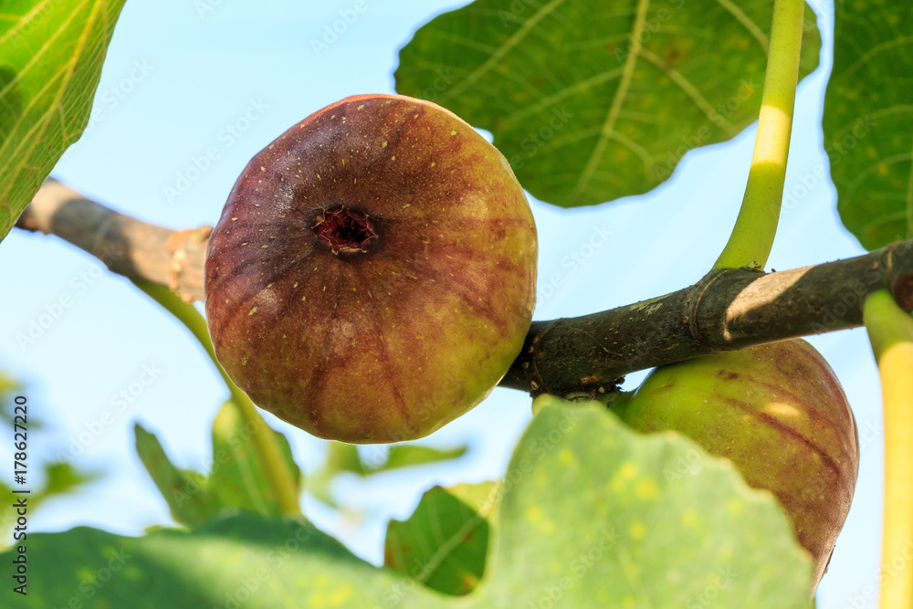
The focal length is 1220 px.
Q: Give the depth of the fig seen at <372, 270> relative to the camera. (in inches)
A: 6.9 in
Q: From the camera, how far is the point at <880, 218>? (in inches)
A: 9.4 in
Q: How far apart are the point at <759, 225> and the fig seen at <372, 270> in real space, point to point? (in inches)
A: 2.2 in
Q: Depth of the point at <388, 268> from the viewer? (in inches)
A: 6.9 in
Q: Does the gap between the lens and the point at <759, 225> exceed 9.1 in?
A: nope
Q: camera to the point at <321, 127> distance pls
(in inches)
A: 7.1 in
